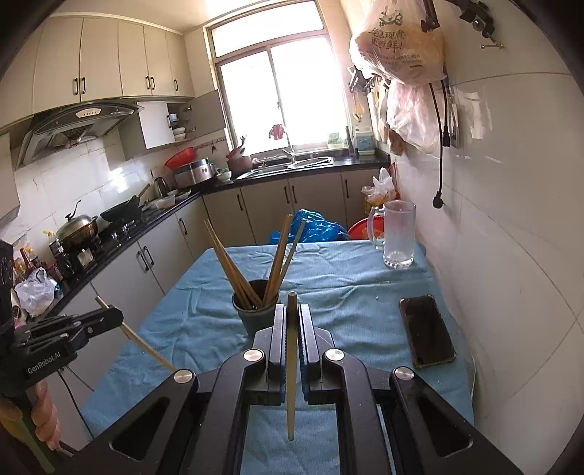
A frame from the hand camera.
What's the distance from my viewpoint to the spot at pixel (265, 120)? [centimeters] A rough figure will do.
187
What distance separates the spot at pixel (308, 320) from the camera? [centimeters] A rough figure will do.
11
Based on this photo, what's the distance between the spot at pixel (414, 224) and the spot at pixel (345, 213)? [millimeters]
1105
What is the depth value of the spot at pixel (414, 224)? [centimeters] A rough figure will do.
46
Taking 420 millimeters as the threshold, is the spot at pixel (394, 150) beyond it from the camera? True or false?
true
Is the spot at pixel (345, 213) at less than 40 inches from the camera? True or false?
false
